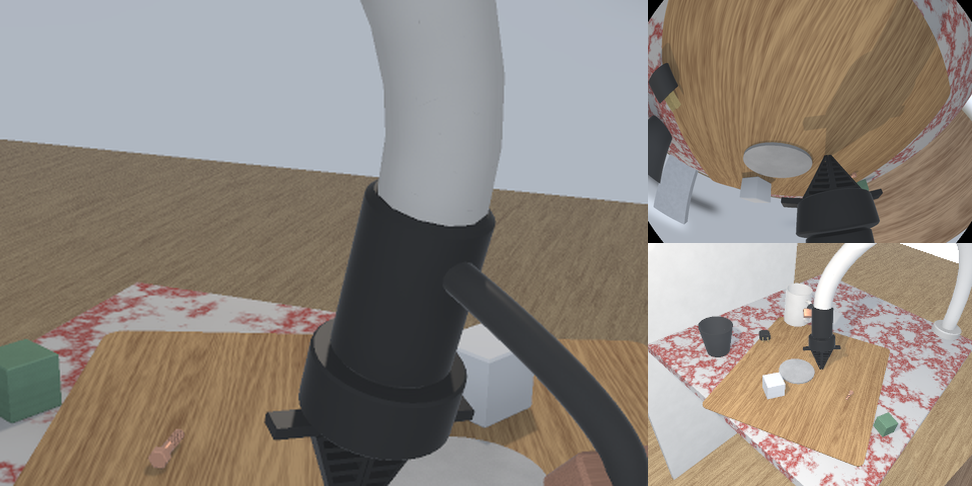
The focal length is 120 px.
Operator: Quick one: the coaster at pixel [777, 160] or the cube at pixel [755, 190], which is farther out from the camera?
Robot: cube
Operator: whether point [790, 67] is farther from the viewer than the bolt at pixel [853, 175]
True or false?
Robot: False.
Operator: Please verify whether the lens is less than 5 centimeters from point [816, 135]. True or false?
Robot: False.
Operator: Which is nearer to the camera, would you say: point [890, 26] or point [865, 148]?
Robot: point [890, 26]
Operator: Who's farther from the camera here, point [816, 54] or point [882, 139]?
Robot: point [882, 139]
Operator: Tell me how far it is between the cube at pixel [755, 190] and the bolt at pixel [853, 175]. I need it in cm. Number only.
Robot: 17.4
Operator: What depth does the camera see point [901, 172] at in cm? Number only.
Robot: 37.3
